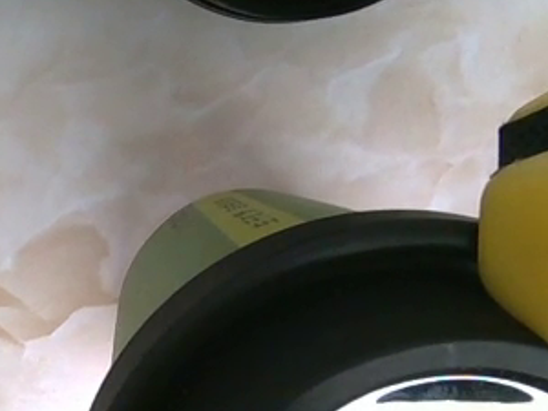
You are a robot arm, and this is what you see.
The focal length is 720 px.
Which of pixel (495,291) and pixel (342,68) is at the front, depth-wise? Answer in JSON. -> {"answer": "pixel (495,291)"}
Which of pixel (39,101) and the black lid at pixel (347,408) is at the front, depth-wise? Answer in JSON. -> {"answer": "black lid at pixel (347,408)"}
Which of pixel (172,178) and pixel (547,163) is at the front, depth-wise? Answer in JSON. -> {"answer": "pixel (547,163)"}
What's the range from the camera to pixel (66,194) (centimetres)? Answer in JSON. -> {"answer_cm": 18.5}
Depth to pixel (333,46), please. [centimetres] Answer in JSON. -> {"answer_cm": 19.6}
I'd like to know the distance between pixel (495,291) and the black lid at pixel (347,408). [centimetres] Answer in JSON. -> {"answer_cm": 2.3}
